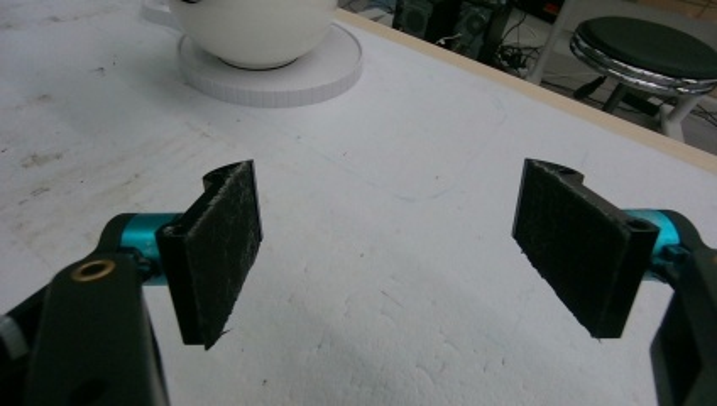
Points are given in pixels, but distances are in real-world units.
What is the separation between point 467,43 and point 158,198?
164.4cm

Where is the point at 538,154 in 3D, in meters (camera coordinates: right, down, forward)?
(0.141, -0.037, 0.287)

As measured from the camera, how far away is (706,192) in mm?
277

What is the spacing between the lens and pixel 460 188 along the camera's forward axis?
0.25m

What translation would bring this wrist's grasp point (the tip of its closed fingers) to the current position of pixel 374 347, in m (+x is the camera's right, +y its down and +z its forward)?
(-0.001, 0.061, 0.059)

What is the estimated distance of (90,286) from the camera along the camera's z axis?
0.06 meters

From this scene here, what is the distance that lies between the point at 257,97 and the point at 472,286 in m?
0.21

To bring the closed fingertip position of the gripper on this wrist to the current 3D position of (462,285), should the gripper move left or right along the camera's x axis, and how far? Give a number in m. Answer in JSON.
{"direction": "right", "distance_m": 0.048}

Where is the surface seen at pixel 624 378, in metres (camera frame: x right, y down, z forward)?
(0.126, 0.083, 0.173)

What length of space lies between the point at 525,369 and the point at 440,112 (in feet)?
0.69

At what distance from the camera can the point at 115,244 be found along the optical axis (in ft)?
0.26

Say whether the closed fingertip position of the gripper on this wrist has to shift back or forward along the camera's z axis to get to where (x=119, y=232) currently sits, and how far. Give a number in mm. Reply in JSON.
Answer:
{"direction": "back", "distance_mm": 31}

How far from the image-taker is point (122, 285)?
6.2 centimetres

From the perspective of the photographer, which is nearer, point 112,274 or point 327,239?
point 112,274

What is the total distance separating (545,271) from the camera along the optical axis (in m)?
0.10

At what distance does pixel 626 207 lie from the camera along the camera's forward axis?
10.08 inches

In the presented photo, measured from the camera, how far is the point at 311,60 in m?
0.33

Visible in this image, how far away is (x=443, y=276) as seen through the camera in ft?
0.66

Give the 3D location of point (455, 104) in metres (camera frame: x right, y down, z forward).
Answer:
(0.087, -0.088, 0.327)

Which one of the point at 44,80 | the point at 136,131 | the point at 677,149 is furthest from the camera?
the point at 677,149

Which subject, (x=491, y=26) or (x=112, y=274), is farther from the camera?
(x=491, y=26)

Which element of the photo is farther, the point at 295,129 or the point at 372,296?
the point at 295,129

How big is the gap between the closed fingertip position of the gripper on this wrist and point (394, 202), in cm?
12.6

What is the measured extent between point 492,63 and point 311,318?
1.89 meters

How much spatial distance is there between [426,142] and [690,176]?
8.32 inches

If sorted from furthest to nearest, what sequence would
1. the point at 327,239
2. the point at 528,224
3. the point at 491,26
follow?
the point at 491,26
the point at 327,239
the point at 528,224
